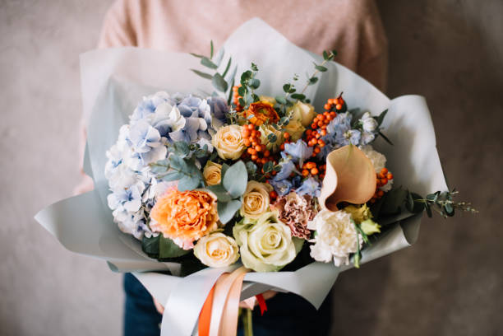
lens-to-orange carnation at x=185, y=216 distance: 491 millimetres
breadth of the white carnation at x=334, y=237: 67 millimetres
the beige calla lily at x=347, y=178 est. width: 64 millimetres
width of the pink carnation at x=296, y=212 in scene: 61 millimetres
the white rose at x=265, y=243 grasp width: 85 millimetres
object width the orange carnation at x=185, y=216: 83 millimetres
spatial distance the white rose at x=265, y=243 to the beige calla lily at x=347, y=178: 128 millimetres
